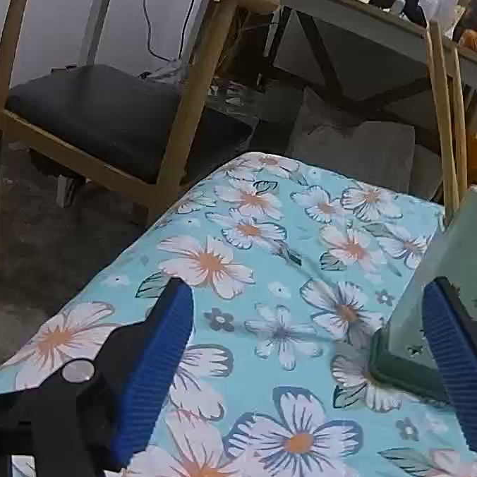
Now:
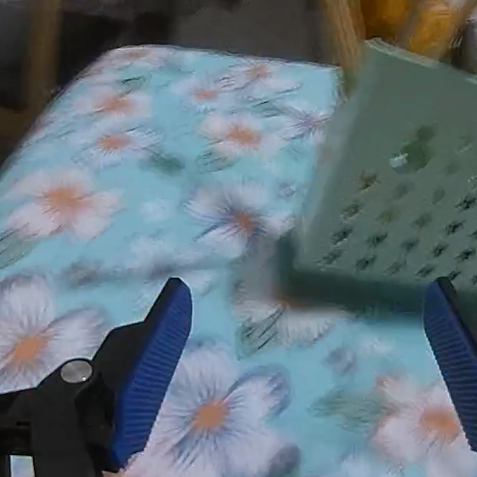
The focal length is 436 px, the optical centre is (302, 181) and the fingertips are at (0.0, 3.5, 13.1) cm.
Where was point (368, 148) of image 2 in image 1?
[458, 267]
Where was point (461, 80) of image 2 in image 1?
out of view
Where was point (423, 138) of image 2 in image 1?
out of view
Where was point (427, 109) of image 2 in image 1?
out of view
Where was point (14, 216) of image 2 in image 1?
[163, 265]
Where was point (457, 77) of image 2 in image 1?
out of view
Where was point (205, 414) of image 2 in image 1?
[295, 442]
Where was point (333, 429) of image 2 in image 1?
[390, 474]
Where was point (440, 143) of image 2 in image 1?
out of view
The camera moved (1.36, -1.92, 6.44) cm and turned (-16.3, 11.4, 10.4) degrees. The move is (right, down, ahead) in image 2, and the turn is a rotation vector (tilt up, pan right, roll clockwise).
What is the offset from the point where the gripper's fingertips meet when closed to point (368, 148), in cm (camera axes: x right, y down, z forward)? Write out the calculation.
Same point in image 1: (458, 267)
Lens distortion: too large to triangulate
Depth by eye ≈ 18.4 cm
Right of the camera = (x − centre x) × depth ÷ focal length = (368 − 302) × 18.4 ÷ 436 = 2.8 cm
Down from the camera = (y − centre y) × depth ÷ focal length = (148 − 181) × 18.4 ÷ 436 = -1.4 cm
Offset = (right, down, depth) − fingertips = (2.8, -1.4, 18.4) − (0.0, 3.5, 13.1) = (2.8, -4.9, 5.3) cm
Between the fingers? no
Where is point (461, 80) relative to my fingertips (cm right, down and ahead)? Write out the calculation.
Same point in image 1: out of view, so can't triangulate
Depth by eye ≈ 16.6 cm
Right of the camera ≈ 6.5 cm
Down from the camera ≈ -4.1 cm
Offset = (right, down, depth) − fingertips = (6.5, -4.1, 16.6) − (0.0, 3.5, 13.1) = (6.5, -7.6, 3.5) cm
Between the fingers? no
